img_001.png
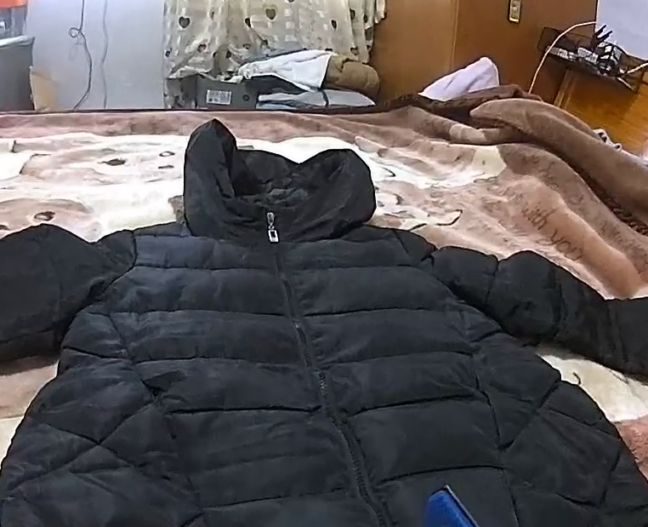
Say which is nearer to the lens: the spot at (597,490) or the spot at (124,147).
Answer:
the spot at (597,490)
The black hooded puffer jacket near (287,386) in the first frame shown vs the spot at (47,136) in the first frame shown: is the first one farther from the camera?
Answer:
no
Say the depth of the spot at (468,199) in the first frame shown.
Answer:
97.3 centimetres
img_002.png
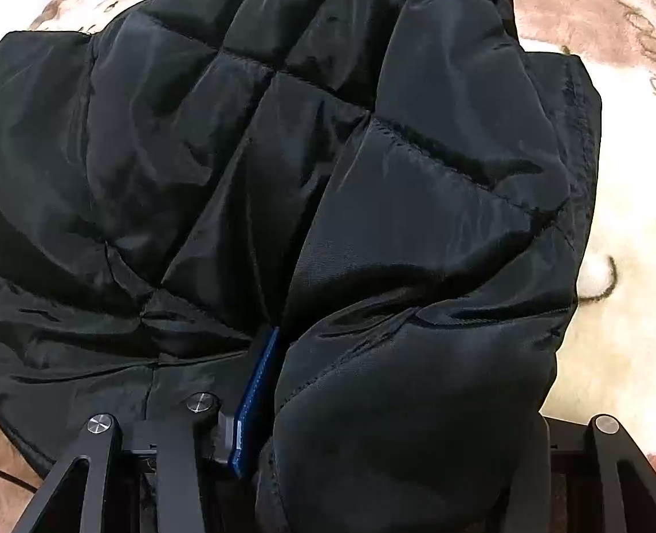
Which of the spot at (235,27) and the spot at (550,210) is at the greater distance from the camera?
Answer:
the spot at (235,27)
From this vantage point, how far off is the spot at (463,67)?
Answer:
8.2 centimetres
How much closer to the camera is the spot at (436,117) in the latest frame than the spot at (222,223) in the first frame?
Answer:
59.1 centimetres
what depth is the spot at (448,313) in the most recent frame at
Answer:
7.5 centimetres
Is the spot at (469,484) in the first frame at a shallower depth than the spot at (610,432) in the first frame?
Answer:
yes
